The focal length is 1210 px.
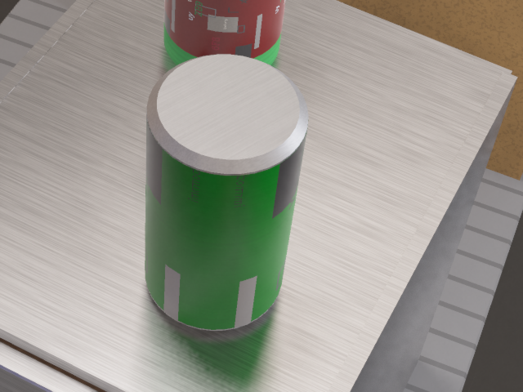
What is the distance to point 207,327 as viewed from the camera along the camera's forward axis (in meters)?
0.560

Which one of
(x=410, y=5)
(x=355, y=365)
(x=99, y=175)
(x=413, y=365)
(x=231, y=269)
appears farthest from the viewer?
(x=410, y=5)

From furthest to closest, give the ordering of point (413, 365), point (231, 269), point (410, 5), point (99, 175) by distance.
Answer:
point (410, 5), point (413, 365), point (99, 175), point (231, 269)

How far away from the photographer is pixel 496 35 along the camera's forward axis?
3.119 ft

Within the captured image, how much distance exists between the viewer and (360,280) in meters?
0.592

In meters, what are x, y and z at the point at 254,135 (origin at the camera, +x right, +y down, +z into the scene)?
(-0.003, -0.024, 0.482)

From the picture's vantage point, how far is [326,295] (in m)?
0.585

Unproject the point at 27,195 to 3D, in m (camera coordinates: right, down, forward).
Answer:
(-0.117, 0.000, 0.608)

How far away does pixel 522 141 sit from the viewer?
102.1cm

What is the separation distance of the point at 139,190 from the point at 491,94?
208 millimetres

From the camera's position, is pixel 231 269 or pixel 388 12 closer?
pixel 231 269

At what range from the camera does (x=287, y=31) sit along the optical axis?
697 millimetres

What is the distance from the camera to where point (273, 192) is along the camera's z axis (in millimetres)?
493

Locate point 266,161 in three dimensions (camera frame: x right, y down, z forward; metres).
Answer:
(0.002, -0.014, 0.477)

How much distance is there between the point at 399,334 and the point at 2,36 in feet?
1.925

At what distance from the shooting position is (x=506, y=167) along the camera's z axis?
41.36 inches

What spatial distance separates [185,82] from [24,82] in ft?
0.611

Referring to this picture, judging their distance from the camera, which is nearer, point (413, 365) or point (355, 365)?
point (355, 365)

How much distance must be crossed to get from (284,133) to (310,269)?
126 mm

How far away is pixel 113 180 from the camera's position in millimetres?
618

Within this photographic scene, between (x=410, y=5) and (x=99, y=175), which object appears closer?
(x=99, y=175)

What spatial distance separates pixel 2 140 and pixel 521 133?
522 millimetres

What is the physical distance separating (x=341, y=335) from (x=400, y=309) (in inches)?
2.21
